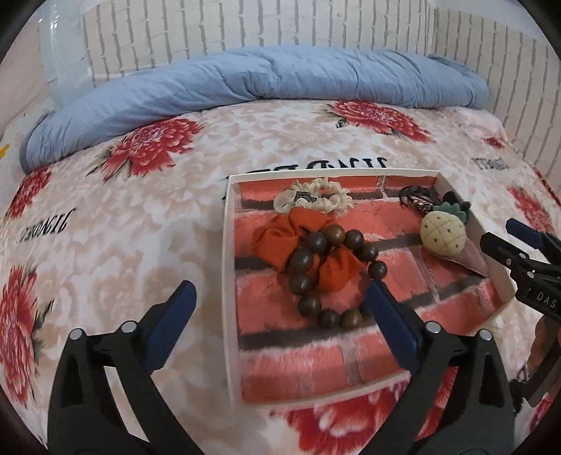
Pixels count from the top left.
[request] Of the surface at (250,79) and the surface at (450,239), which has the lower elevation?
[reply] surface at (450,239)
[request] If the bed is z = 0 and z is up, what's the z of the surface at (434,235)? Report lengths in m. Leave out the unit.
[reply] 0.027
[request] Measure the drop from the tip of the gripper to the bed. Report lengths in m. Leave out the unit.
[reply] 0.063
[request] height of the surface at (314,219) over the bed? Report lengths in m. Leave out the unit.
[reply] 0.037
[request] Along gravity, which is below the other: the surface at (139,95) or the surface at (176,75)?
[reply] surface at (139,95)
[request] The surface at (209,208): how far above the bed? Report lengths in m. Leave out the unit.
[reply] 0.000
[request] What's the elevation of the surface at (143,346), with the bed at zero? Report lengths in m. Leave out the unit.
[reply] 0.111
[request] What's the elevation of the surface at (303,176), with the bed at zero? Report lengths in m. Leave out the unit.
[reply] 0.024
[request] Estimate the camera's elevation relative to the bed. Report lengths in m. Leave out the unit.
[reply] 0.185
